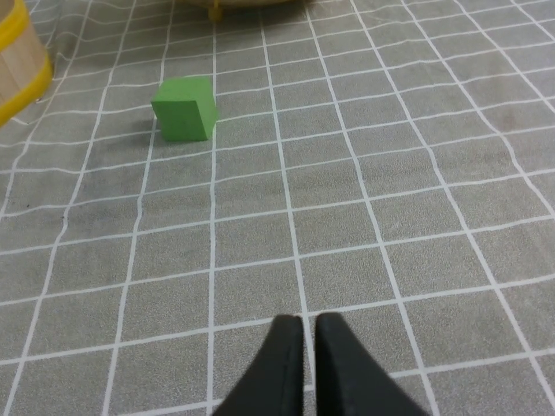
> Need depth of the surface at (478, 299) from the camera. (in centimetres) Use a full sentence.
The depth of the surface at (478, 299) is 26.4 centimetres.
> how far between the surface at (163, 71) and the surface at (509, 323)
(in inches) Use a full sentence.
The surface at (509, 323) lies at a distance from the surface at (163, 71) of about 14.4 inches.
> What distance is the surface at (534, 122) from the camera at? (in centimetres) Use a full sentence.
Looking through the camera, the surface at (534, 122) is about 36.4 centimetres away.
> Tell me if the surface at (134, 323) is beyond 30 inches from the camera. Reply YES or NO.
NO
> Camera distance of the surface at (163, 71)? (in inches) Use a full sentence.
From the viewpoint of this photo, the surface at (163, 71) is 19.1 inches away.
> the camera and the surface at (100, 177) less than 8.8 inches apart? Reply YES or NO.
NO
